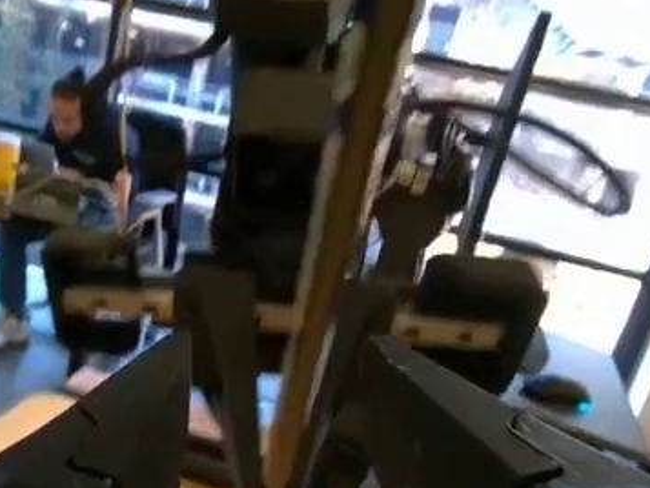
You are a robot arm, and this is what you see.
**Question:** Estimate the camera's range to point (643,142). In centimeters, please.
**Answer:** 342.3 centimeters

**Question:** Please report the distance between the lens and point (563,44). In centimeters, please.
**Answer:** 336.7 centimeters

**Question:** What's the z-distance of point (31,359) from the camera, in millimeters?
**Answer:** 2463 millimeters

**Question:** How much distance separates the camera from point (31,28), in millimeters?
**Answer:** 3292 millimeters

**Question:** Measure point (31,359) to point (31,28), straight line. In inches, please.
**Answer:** 80.1 inches

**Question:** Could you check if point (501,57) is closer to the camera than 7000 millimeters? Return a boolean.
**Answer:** true

